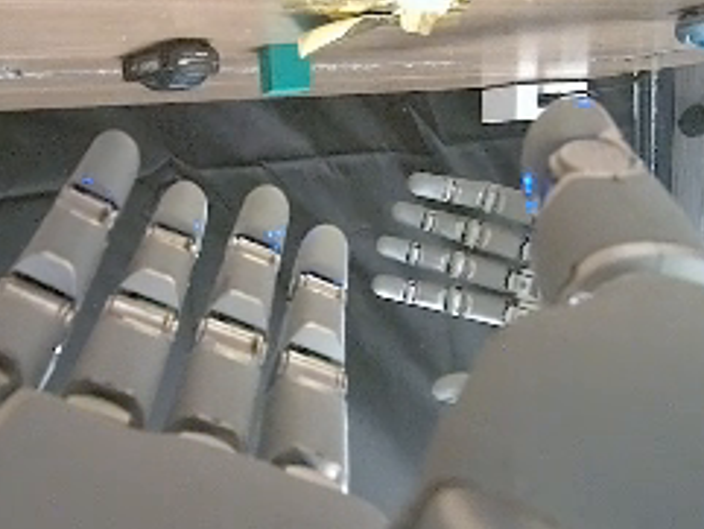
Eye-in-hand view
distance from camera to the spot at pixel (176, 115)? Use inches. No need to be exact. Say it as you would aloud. thirty inches
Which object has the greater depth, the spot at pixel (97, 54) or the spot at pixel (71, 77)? the spot at pixel (71, 77)
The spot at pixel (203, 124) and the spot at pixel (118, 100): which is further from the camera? the spot at pixel (203, 124)
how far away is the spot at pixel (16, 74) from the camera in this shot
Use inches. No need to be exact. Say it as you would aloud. sixteen inches
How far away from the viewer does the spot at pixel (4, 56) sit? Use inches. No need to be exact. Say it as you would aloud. fourteen inches
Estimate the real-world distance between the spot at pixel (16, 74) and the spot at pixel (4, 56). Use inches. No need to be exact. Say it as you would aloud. three inches
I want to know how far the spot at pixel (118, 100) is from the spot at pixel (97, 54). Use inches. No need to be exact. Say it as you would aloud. eleven inches
